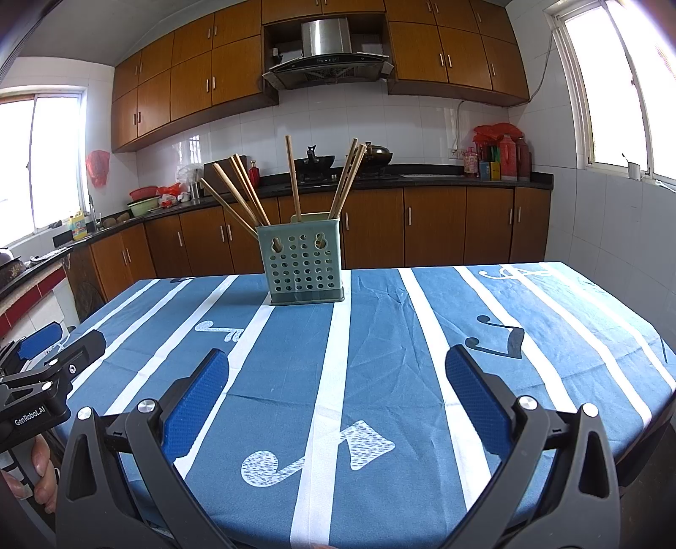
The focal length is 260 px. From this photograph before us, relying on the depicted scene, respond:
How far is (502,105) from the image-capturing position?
1.548 meters

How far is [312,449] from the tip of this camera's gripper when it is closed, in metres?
0.135

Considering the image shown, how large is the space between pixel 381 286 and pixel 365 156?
1.312 meters

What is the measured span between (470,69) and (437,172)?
91.6cm

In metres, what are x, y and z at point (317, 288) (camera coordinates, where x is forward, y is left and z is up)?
(0.435, 0.033, -0.023)

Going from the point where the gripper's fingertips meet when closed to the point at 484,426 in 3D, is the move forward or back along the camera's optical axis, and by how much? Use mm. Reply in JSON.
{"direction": "back", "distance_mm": 60}

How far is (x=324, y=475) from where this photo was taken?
16.6 cm

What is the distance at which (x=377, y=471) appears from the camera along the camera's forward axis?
16.6 centimetres

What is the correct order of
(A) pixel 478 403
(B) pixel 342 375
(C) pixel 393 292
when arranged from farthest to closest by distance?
(C) pixel 393 292, (B) pixel 342 375, (A) pixel 478 403

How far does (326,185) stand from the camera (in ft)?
4.792

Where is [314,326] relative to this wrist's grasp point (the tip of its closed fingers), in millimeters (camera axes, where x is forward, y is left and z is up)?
(248, 35, -39)

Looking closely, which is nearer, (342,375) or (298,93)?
(342,375)

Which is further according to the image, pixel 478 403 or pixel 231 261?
pixel 231 261

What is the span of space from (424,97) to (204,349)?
221.2cm

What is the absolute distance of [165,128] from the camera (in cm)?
155.6

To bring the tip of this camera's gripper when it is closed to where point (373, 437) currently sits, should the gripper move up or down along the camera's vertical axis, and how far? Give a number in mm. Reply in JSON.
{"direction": "down", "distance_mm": 110}

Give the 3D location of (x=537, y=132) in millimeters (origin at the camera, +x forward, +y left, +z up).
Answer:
(1321, -1522, 1078)

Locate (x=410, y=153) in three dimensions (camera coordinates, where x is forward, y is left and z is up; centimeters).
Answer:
(184.8, -57.0, 95.2)

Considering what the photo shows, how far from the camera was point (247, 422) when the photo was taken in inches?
8.55

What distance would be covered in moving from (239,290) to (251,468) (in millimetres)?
386

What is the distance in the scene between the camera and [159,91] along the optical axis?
1.340 metres

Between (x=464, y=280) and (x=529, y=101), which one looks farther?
(x=529, y=101)

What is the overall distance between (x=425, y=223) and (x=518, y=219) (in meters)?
0.696

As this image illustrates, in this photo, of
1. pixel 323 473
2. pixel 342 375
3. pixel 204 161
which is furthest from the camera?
pixel 204 161

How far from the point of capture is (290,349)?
0.330m

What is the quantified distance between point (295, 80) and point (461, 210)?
1.481 metres

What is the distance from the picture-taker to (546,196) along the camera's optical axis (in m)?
1.353
